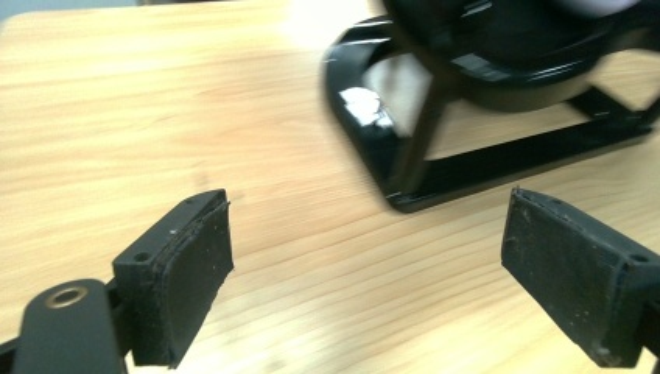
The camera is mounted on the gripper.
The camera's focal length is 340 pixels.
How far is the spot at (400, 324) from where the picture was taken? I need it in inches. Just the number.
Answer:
6.7
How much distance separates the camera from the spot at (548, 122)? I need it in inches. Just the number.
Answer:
11.7
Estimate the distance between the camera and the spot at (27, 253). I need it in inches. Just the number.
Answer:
6.9
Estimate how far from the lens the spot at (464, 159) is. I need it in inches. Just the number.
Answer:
9.4
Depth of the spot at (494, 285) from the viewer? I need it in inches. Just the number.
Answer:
7.5
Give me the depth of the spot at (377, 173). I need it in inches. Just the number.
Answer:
8.8
